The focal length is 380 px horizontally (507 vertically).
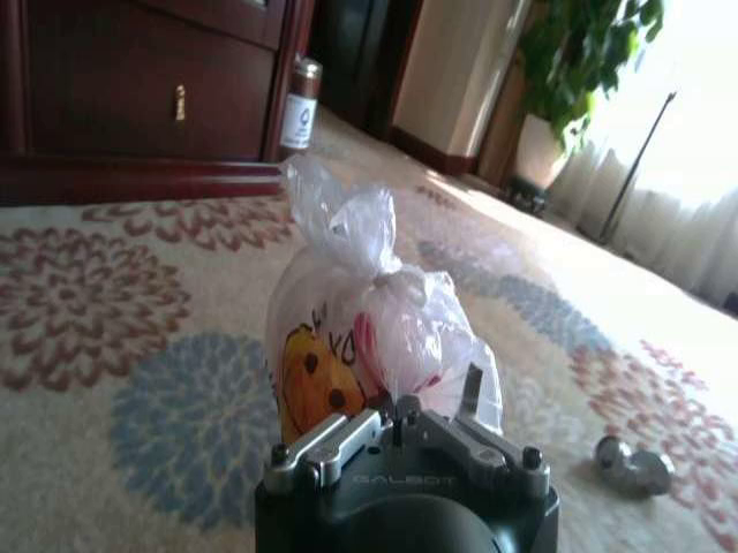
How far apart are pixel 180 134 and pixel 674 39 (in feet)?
9.513

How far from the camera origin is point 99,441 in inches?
14.57

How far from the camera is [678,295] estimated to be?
208.7cm

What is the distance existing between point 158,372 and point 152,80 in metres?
0.485

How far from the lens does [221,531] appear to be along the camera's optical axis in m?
0.349

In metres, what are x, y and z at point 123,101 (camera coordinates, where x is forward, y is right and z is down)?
(0.694, -0.463, -0.248)

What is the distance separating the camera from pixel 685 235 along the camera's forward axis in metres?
2.392

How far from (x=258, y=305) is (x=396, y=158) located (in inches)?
62.65

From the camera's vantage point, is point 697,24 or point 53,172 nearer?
point 53,172

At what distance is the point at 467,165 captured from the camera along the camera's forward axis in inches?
101.44

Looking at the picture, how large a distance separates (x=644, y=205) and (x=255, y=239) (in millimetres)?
2688

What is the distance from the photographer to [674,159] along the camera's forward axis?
2.394 metres

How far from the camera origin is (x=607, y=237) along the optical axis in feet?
8.580

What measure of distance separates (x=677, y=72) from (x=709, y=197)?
623 mm

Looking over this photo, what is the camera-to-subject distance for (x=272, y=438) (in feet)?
1.461

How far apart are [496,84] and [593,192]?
2.992ft

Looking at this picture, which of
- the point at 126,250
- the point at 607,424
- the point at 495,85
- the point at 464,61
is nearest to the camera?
the point at 126,250

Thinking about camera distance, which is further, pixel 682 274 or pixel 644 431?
pixel 682 274

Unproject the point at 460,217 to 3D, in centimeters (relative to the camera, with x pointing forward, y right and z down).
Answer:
(161.8, 37.9, -20.3)

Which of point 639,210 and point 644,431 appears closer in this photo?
point 644,431

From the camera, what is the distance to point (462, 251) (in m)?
1.255

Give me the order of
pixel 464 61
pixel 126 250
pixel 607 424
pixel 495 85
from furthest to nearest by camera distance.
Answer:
pixel 495 85
pixel 464 61
pixel 607 424
pixel 126 250

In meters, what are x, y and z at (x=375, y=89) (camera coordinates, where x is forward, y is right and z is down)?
(2.314, 0.016, -0.884)
